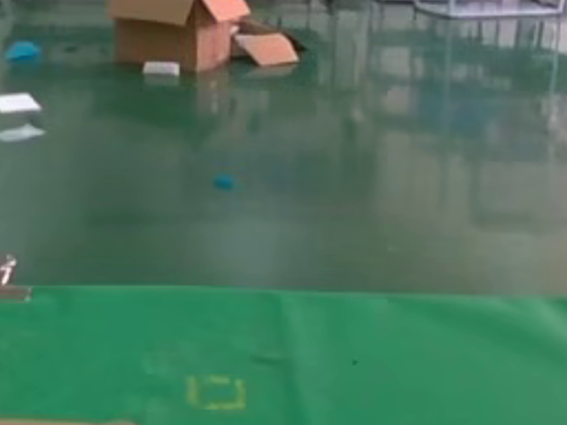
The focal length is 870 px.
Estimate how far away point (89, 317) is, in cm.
69.0
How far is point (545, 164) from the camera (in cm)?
332.3
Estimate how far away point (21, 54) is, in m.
4.46
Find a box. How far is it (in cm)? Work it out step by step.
Pixel: (182, 27)
Opposite edges: (117, 25), (232, 30)
Span in pixels = sqrt((232 - 117)^2 + (30 - 25)^2) = 115 px
Physical span ≈ 56.7 cm
Depth = focal length * physical span / span in pixels = 870 * 56.7 / 115 = 428.9 cm
